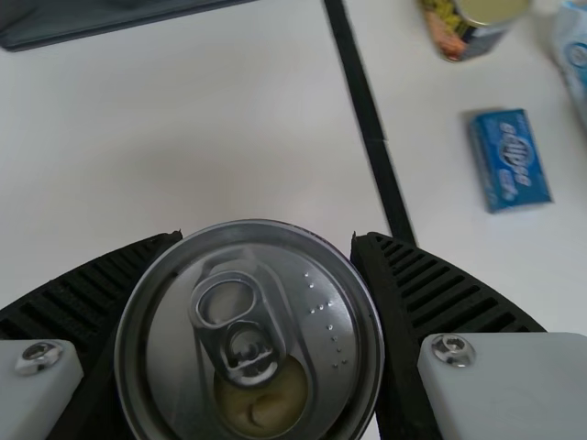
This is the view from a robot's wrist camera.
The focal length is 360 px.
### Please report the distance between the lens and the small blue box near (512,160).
Approx. 27.0 cm

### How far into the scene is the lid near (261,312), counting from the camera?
Approx. 7.7 cm

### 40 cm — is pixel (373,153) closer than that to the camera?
Yes

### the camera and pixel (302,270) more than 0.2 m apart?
No

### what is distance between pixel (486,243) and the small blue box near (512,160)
Approx. 6.5 cm

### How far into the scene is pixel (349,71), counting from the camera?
Approx. 30.8 cm

